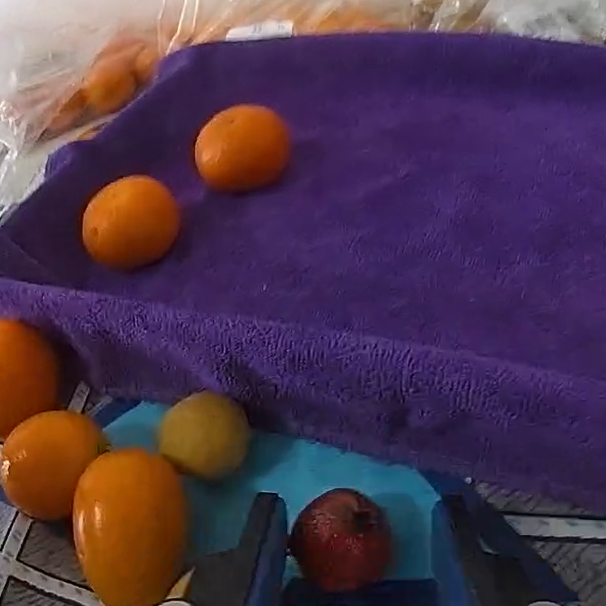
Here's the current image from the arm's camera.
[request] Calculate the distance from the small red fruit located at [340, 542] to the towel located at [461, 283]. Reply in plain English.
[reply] The segment joining the small red fruit located at [340, 542] and the towel located at [461, 283] has a length of 9.6 cm.
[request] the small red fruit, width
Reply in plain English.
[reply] For the small red fruit, the width is 2.1 cm.
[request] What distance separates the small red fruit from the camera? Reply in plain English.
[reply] The depth at the small red fruit is 11.1 cm.
